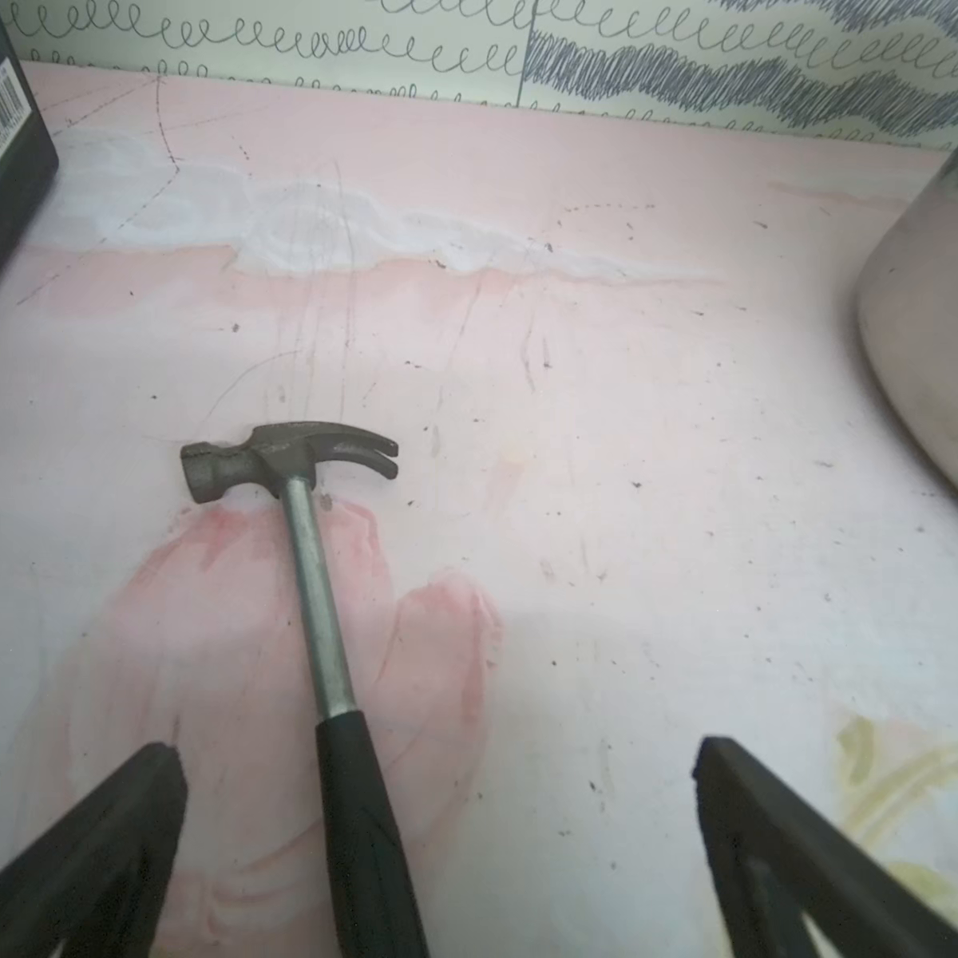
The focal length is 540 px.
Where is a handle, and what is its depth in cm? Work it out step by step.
Location: (370, 889)
Edges: (327, 849), (397, 832)
Size in the image = √((397 − 327)² + (849 − 832)²) = 72 px
Actual size ≈ 1.5 cm
Depth = focal length × actual size ÷ size in the image = 540 × 1.5 ÷ 72 = 11.2 cm
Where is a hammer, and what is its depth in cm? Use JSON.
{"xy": [275, 461], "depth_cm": 16.4}
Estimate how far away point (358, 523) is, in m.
0.172
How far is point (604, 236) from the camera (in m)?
0.274
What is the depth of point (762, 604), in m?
0.170
